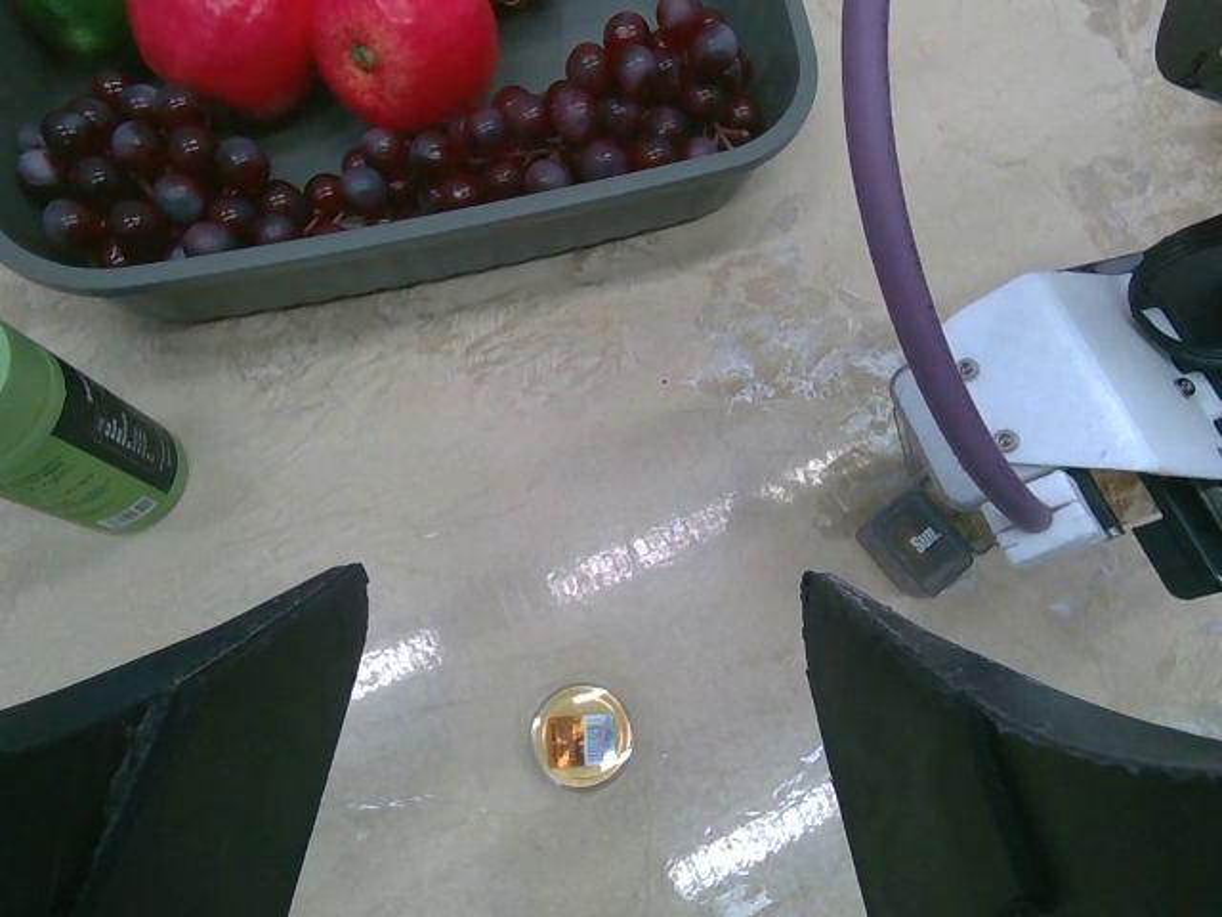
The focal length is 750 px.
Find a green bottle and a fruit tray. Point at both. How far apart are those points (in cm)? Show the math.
Green bottle: at (77, 449), depth ≈ 24.4 cm
Fruit tray: at (480, 230), depth ≈ 29.4 cm
Difference in the image plane ≈ 15.2 cm
Depth difference = 29.4 - 24.4 = 5.0 cm
Total distance = √(difference in the image plane² + depth difference²) = √(15.2² + 5.0²) = 16.0 cm
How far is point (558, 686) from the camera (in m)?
0.296
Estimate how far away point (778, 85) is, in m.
0.337
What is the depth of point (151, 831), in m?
0.079
